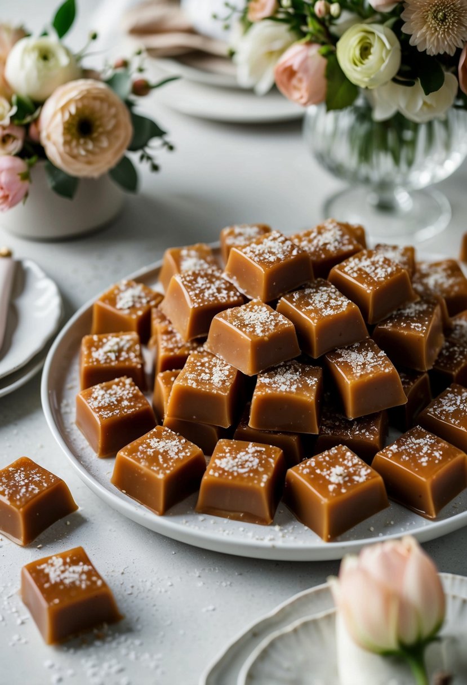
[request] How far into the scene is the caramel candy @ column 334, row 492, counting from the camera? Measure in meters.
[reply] 0.390 meters
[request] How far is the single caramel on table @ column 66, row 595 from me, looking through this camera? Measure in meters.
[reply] 0.374 meters
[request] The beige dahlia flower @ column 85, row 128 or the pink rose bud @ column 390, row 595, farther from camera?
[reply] the beige dahlia flower
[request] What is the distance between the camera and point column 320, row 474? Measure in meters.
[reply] 0.398 meters
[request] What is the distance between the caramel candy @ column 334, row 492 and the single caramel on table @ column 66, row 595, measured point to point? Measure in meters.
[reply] 0.096 meters
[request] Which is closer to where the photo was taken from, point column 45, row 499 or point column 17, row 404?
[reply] point column 45, row 499
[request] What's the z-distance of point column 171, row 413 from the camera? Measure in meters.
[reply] 0.422 meters
